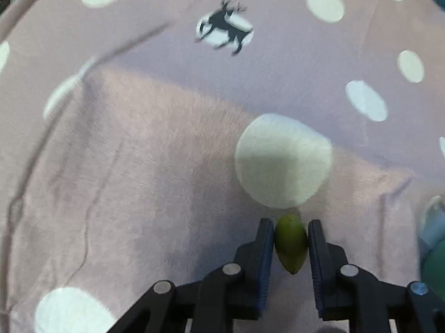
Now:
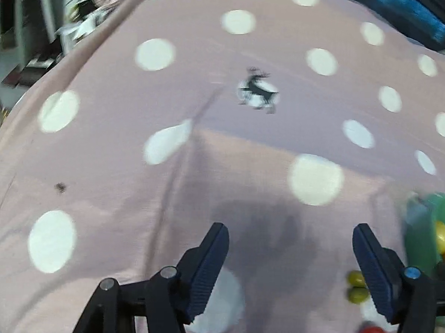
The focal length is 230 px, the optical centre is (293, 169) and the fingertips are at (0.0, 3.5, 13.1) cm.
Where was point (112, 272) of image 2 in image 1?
out of view
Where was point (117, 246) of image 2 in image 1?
out of view
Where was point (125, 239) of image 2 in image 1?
out of view
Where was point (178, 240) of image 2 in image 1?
[36, 248]
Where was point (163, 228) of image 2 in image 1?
[17, 228]
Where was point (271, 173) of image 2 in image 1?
[205, 145]
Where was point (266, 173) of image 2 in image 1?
[195, 145]
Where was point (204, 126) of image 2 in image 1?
[113, 64]
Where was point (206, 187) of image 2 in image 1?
[87, 162]
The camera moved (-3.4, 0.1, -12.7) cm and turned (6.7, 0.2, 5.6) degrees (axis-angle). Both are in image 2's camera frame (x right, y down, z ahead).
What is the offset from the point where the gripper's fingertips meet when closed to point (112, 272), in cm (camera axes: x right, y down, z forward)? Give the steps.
In image 1: out of view, so can't triangulate
Estimated depth ≈ 12.3 cm
Right of the camera ≈ -14.1 cm
Down from the camera ≈ 8.0 cm
Offset = (right, down, depth) − fingertips = (-14.1, 8.0, 12.3) − (0.0, 3.5, 13.1) = (-14.1, 4.5, -0.8) cm
Between the fingers? no
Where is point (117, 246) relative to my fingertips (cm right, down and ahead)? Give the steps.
In image 1: out of view, so can't triangulate
Estimated depth ≈ 14.5 cm
Right of the camera ≈ -15.0 cm
Down from the camera ≈ 6.7 cm
Offset = (right, down, depth) − fingertips = (-15.0, 6.7, 14.5) − (0.0, 3.5, 13.1) = (-15.0, 3.2, 1.4) cm
Between the fingers? no
